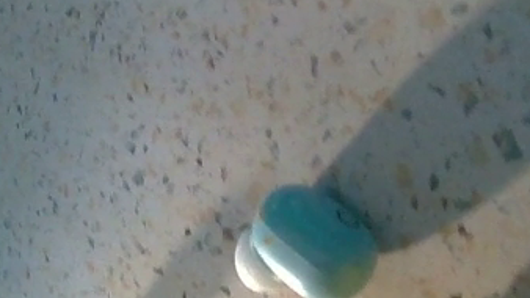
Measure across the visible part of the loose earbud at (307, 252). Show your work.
Actual size ≈ 1.7 cm
Edges: (299, 293), (320, 188)
Size in pixels = √((320 - 299)² + (293 - 188)²) = 107 px
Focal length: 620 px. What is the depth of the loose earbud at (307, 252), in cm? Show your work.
Distance from the camera = focal length × actual size / size in pixels = 620 × 1.7 / 107 = 9.9 cm
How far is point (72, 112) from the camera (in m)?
0.154
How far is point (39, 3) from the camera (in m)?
0.161
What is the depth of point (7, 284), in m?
0.181
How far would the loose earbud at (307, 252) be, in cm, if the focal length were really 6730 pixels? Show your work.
Distance from the camera = focal length × actual size / size in pixels = 6730 × 1.7 / 107 = 106.9 cm
